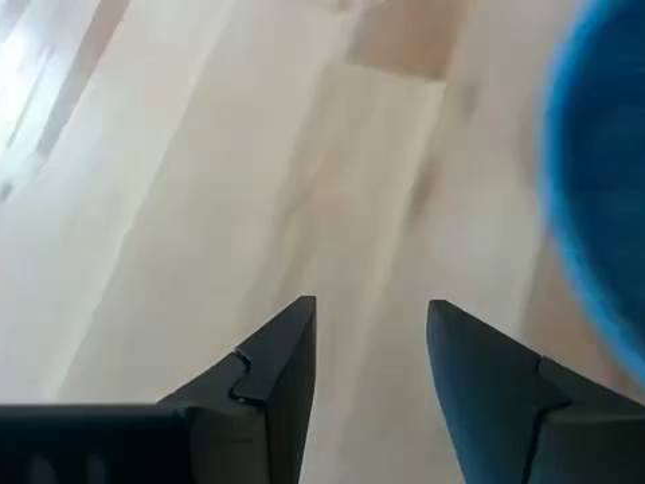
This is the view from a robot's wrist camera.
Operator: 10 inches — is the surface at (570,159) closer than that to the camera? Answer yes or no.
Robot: yes
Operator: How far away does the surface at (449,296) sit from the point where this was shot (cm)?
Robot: Measured from the camera, the surface at (449,296) is 14.1 centimetres away.
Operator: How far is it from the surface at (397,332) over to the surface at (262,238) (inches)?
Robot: The 3D distance between the surface at (397,332) and the surface at (262,238) comes to 2.2 inches.
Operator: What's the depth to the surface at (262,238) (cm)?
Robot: The distance from the camera to the surface at (262,238) is 15.5 centimetres.
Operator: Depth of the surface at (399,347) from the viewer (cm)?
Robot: From the viewpoint of this photo, the surface at (399,347) is 13.9 centimetres away.
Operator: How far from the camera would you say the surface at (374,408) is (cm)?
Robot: Looking through the camera, the surface at (374,408) is about 13.6 centimetres away.
